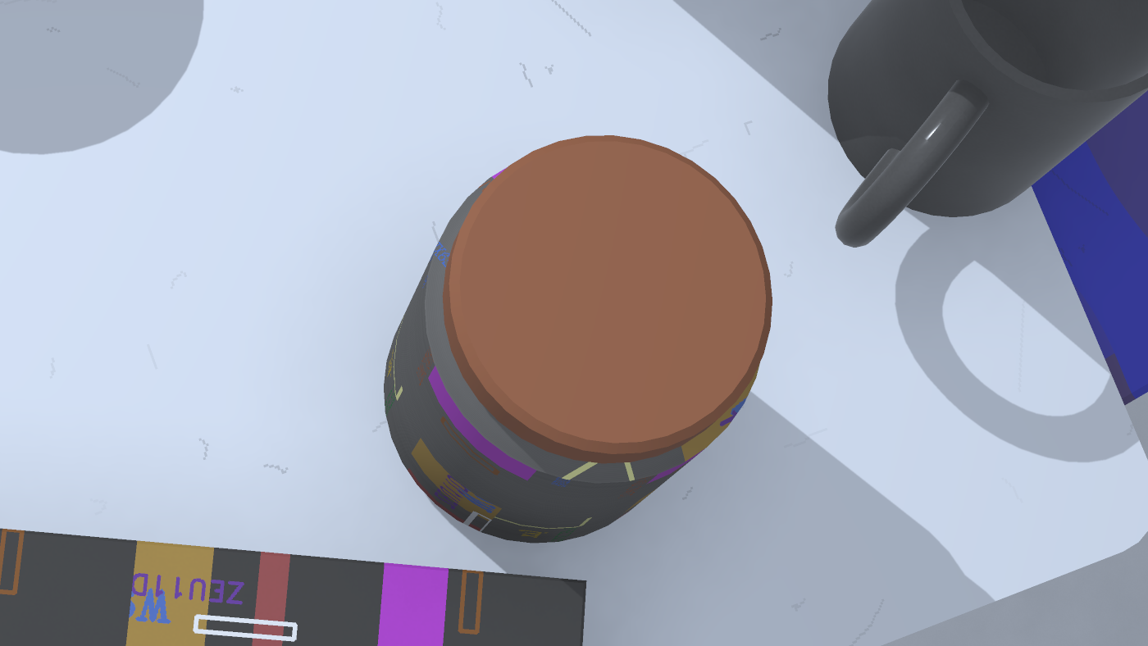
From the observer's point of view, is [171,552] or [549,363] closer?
[549,363]

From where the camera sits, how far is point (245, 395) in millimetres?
631

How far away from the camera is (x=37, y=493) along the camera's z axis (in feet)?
2.020

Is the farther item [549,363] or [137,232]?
[137,232]

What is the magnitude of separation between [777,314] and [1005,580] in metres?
0.092

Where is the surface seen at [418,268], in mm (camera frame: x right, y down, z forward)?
(-40, -14, 647)

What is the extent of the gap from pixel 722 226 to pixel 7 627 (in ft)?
0.618

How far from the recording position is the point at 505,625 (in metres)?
0.592

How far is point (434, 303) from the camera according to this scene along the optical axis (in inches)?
21.54

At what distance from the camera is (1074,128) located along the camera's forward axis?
0.605m

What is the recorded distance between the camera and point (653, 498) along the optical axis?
64.3 cm

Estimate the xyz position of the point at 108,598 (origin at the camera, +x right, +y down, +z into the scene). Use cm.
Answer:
(-10.8, 6.4, 57.7)

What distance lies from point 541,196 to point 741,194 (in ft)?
0.458

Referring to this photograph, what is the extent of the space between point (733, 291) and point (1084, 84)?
0.168m

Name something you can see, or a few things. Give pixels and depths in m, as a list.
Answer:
- mug (975,98): 0.593 m

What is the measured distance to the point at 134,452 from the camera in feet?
2.042

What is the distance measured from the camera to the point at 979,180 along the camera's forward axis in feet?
2.116

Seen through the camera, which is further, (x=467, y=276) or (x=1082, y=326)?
(x=1082, y=326)
